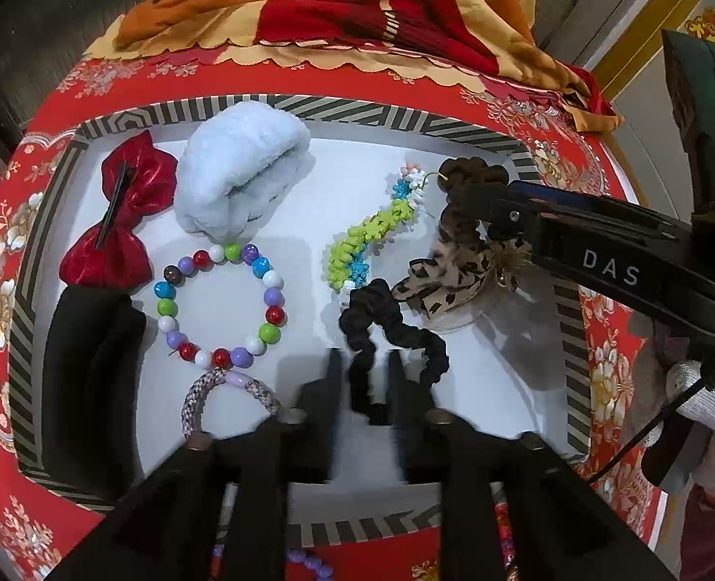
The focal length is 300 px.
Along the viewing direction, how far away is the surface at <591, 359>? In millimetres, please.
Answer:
~186 millimetres
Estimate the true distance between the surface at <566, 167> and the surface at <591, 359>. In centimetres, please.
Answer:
~20.5 centimetres
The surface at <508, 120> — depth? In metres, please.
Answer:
~0.253 metres
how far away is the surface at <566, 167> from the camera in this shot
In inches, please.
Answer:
~9.9 inches
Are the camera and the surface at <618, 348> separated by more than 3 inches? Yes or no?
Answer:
Yes
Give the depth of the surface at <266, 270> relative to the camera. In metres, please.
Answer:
~0.149 metres
